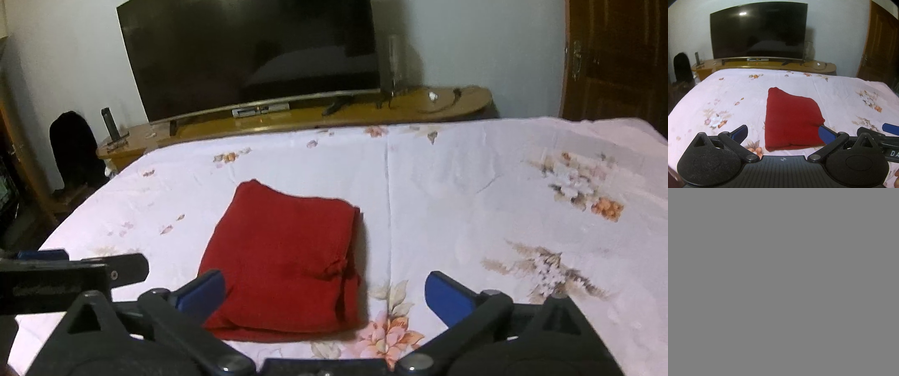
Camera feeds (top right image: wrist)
**For the red garment located at [790, 120], is its width over 500 mm?**
Nope

**Say the depth of the red garment located at [790, 120]. Roughly is fine.**
374 mm

